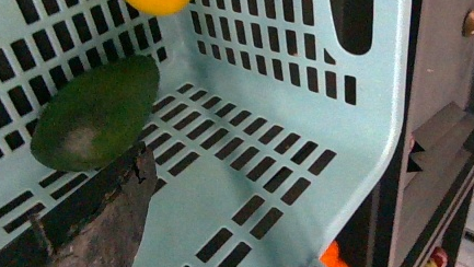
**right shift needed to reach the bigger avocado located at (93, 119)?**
no

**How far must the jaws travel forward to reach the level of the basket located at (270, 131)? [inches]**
About 7.3 inches, forward only.

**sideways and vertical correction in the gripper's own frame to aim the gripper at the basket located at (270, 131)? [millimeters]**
It's 19 millimeters left and 134 millimeters down.

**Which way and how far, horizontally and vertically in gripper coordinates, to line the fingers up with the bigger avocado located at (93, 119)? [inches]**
Go 5.0 inches left and 3.6 inches down.

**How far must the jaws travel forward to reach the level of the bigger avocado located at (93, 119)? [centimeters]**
The bigger avocado located at (93, 119): 14.2 centimeters.

